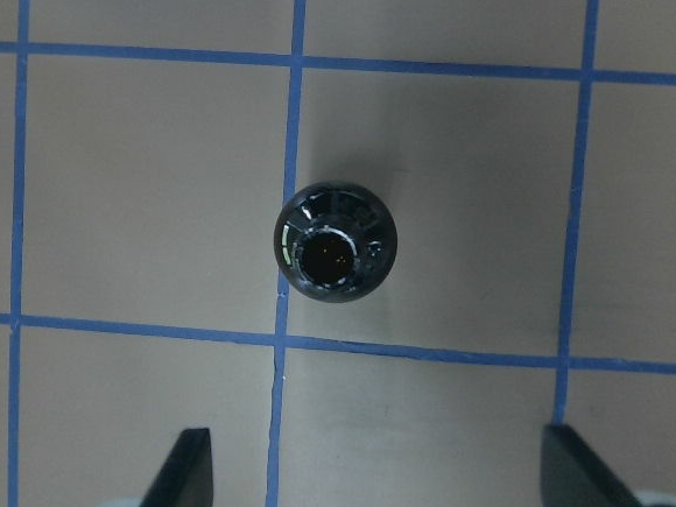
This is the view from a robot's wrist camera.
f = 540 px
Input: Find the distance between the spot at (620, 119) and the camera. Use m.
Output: About 0.444 m from the camera.
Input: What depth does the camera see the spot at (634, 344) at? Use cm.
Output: It's roughly 45.8 cm from the lens.
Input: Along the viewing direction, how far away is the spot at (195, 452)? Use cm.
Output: About 13.2 cm.
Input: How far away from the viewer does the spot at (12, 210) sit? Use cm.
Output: Close to 47.1 cm.
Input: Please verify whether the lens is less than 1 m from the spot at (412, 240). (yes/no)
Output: yes
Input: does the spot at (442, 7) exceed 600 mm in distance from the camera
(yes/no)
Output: no
